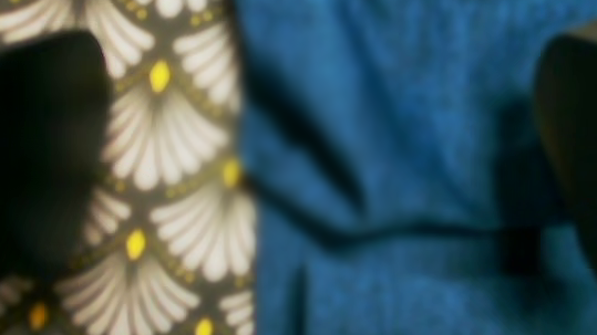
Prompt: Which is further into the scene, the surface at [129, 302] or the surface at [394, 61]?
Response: The more distant is the surface at [129, 302].

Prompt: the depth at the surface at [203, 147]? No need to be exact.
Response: Depth: 5 inches.

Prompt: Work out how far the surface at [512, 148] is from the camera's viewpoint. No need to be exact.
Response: Depth: 5 inches.

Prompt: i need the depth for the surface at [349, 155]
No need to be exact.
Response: The camera is 5 inches from the surface at [349, 155].

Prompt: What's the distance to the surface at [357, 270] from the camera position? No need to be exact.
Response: The surface at [357, 270] sits about 5 inches away.

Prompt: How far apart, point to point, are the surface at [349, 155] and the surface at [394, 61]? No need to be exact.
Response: About 1 inch apart.

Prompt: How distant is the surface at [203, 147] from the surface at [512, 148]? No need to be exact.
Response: They're about 3 inches apart.

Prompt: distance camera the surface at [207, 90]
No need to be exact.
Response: Depth: 5 inches.

